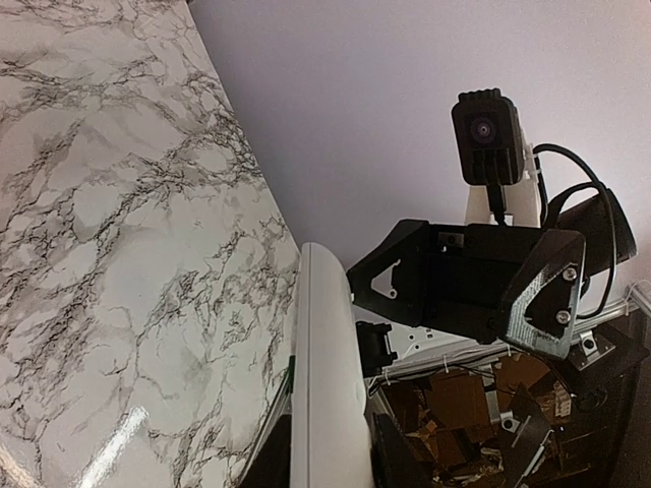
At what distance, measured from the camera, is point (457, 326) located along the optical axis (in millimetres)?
195

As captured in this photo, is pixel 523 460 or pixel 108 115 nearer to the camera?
pixel 108 115

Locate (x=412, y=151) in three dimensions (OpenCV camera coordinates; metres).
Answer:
(0.152, -0.187, 0.620)

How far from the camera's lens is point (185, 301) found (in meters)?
0.37

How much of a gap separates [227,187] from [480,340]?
44.9cm

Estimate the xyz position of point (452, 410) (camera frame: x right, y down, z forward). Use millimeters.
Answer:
(938, 1242, 2374)

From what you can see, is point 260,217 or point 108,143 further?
point 260,217

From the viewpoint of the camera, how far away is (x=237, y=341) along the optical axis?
43.3 centimetres

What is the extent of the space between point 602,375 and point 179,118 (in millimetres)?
975

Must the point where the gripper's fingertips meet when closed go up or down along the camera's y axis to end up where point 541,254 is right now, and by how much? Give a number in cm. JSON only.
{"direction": "up", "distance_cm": 5.1}

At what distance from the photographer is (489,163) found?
173mm

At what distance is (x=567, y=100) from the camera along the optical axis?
0.51 metres

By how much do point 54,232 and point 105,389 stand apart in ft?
0.47

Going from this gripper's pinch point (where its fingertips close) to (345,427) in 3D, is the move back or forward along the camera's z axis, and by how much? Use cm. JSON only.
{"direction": "back", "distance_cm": 2.1}

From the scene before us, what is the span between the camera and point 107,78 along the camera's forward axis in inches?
12.62

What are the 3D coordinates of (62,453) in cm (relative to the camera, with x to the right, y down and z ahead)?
(-20.6, 15.5, 17.4)

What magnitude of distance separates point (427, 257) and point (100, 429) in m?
0.29

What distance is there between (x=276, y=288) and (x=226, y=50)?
0.49 m

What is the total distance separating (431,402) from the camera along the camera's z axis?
7.720ft

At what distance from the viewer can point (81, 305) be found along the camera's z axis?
0.24m

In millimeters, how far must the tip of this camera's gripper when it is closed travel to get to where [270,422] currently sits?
395

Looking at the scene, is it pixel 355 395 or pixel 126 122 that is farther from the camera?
pixel 126 122

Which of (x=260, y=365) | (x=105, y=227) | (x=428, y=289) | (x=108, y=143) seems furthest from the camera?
(x=260, y=365)

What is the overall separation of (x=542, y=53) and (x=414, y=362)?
73.6 centimetres

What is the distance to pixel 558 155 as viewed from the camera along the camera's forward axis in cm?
55.6

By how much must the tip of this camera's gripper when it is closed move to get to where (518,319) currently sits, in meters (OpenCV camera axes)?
(0.067, -0.028, 0.018)

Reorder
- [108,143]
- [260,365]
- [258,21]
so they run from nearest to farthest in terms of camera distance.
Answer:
[108,143] → [260,365] → [258,21]
